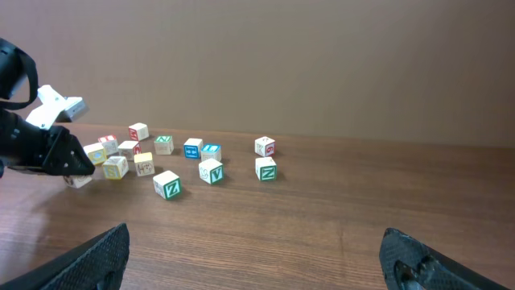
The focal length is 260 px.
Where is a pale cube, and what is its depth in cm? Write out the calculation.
Pixel: (166, 180)
Edges: (155, 191), (180, 178)
Size in the image = sqrt((180 - 155)**2 + (191 - 178)**2) = 28 px
Real size ~ 4.4 cm
Distance from the camera = focal length * real size / size in the image = 260 * 4.4 / 28 = 40.9 cm
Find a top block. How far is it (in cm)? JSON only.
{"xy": [138, 130], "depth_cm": 59.3}
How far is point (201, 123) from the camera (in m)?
0.66
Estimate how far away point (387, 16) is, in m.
0.50
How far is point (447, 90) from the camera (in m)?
0.55
